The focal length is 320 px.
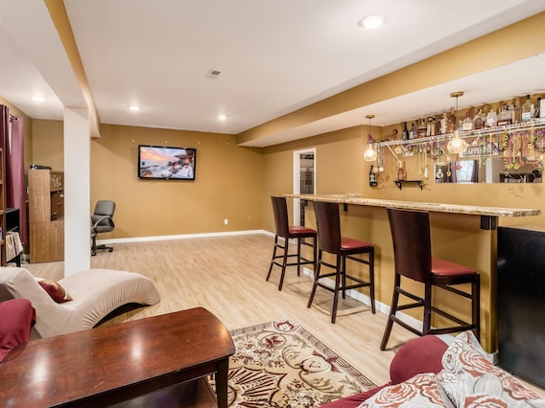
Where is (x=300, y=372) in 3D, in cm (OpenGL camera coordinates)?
(19, -116, -221)

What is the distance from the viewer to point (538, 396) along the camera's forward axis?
716 mm

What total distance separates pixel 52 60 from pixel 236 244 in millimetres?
4790

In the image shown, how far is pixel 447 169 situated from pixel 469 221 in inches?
80.7

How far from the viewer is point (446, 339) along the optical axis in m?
2.54

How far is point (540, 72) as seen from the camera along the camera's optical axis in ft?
8.93

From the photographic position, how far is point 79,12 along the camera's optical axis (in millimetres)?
2358

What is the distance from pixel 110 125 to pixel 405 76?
584 centimetres

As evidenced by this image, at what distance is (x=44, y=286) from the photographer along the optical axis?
2.30 m

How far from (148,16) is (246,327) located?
269 centimetres

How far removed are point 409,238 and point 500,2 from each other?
171cm

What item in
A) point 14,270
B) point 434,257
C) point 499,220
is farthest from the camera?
point 434,257

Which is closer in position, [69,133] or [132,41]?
[132,41]

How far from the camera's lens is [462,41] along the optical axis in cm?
280

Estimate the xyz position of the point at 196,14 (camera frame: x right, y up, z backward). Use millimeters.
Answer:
(-574, 1420, -2398)

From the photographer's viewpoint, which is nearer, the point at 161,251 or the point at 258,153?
the point at 161,251

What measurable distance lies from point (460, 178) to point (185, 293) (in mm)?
3683

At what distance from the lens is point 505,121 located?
3493 mm

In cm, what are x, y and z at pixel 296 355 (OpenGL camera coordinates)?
(18, -114, -242)

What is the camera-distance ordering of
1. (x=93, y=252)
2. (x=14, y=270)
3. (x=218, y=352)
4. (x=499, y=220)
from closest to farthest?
(x=218, y=352), (x=14, y=270), (x=499, y=220), (x=93, y=252)

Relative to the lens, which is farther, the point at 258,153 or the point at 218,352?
the point at 258,153

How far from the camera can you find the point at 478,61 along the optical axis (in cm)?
273

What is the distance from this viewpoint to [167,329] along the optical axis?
5.93ft
